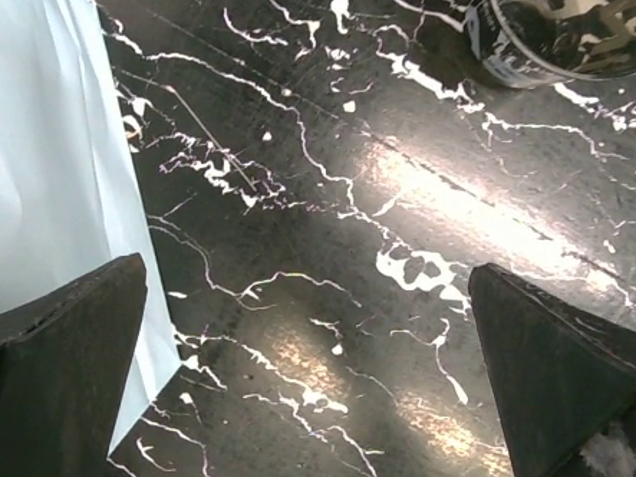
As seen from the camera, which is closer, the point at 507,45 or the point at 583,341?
the point at 583,341

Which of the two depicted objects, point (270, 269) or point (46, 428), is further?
point (270, 269)

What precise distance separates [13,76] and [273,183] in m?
0.157

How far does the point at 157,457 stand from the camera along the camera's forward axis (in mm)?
328

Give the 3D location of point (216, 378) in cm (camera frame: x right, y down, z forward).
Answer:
(-5.8, 7.9, 32.4)

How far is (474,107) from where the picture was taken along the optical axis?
30.9cm

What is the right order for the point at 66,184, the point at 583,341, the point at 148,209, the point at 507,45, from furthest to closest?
the point at 148,209 > the point at 507,45 > the point at 66,184 > the point at 583,341

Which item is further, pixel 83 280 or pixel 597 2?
pixel 597 2

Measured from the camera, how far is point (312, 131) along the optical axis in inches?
12.23

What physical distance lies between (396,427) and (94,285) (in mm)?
248

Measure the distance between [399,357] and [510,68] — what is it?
0.166m

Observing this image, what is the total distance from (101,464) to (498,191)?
0.828 feet

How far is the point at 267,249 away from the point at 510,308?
0.205m

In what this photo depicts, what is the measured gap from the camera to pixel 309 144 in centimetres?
31.1

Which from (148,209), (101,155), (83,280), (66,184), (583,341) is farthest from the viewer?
(148,209)

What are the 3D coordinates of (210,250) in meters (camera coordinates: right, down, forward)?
(-0.061, 0.007, 0.317)

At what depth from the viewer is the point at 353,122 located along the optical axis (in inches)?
12.21

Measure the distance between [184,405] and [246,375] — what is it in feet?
0.130

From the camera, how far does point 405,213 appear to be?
1.032 ft

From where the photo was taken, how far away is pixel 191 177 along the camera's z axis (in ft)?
1.029

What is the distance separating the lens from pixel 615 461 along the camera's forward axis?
0.083 m

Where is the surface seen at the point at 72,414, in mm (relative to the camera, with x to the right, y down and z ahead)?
(-46, 33, 106)

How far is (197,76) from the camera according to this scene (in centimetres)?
30.8
